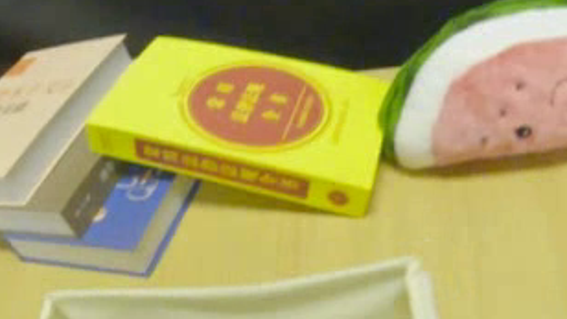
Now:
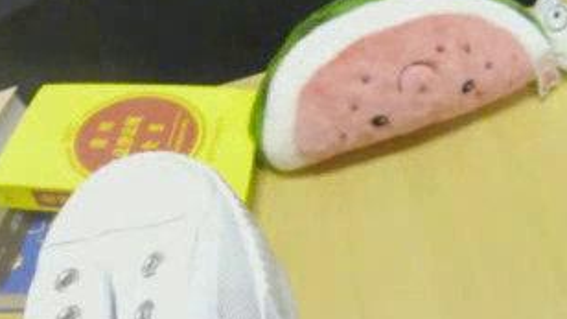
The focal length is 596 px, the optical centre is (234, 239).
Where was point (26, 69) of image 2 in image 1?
[137, 20]
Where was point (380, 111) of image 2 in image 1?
[527, 121]
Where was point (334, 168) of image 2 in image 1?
[461, 174]
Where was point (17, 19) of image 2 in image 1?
out of view
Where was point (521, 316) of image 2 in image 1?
out of view
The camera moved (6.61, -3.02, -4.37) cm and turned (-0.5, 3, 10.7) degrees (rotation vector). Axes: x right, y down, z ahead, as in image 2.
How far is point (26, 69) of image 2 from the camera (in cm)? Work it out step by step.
Match in image 1: (137, 20)
Lens distortion: too large to triangulate
Depth ≈ 79.5 cm
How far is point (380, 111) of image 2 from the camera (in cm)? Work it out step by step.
Match in image 1: (527, 121)
Lens distortion: too large to triangulate
Depth ≈ 51.3 cm
